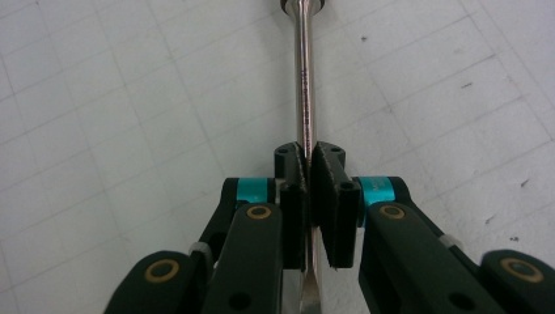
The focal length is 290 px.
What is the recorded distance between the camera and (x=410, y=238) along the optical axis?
0.057 metres

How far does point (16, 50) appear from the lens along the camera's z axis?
0.424 feet

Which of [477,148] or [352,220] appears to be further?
[477,148]

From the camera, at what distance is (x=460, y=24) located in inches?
4.56

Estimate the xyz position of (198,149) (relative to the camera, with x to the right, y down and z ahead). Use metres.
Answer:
(-0.032, -0.003, 0.116)

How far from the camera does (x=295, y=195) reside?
71 mm

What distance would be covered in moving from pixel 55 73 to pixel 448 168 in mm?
170

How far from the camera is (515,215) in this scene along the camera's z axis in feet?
0.339

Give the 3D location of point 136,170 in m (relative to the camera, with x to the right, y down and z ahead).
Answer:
(-0.058, 0.006, 0.117)

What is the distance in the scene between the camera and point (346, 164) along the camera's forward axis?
0.363 feet

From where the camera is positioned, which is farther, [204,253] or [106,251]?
[106,251]

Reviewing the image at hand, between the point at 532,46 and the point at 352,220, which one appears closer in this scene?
the point at 352,220

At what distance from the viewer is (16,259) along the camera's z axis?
4.51 inches

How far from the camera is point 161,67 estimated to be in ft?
0.403

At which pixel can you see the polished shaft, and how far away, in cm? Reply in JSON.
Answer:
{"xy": [303, 79], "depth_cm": 11.0}

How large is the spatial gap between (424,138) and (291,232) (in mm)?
70

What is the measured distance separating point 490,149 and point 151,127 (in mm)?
135
